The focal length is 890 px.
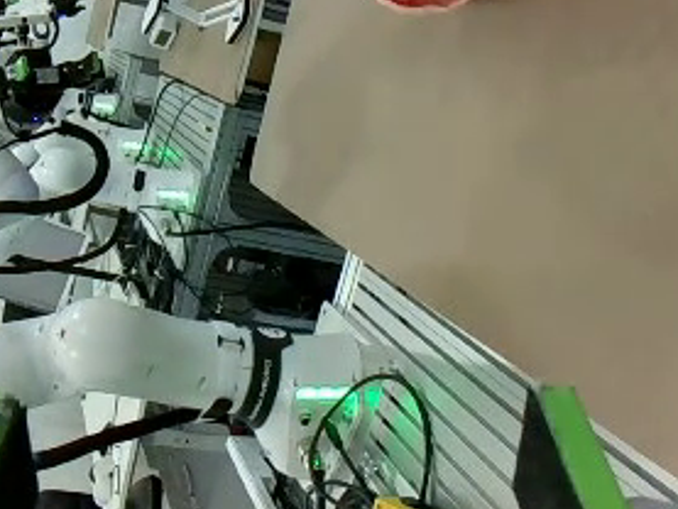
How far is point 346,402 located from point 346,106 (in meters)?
0.371

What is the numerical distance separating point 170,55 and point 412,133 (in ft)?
6.911

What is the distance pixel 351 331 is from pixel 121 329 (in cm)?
33.8

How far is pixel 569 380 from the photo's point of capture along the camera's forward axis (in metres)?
0.548

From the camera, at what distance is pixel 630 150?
1.724 ft

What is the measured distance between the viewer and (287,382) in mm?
1084

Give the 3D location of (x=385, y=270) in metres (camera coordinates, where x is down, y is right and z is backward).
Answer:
(0.015, 0.043, -0.806)

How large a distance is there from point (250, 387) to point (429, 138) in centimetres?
44.5

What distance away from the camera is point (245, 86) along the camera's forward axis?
2.029 meters

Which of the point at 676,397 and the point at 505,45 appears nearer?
the point at 676,397

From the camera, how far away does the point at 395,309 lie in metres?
1.092

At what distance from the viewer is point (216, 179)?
85.07 inches

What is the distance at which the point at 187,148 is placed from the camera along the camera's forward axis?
236.3 cm

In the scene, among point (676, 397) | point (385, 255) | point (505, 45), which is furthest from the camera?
point (385, 255)

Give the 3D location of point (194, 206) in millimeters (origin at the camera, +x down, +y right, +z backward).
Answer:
(-116, -356, -2171)

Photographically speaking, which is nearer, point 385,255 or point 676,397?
point 676,397

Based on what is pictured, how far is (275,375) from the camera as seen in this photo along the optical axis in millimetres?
1086

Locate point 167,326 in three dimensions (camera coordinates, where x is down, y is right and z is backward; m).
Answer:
(0.087, -0.200, -1.028)

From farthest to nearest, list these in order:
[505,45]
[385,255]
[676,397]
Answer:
[385,255]
[505,45]
[676,397]

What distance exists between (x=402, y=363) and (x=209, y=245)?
124.0 cm

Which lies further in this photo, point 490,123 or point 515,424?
point 515,424

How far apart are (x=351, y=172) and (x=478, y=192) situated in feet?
0.837

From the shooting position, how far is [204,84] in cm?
230.6
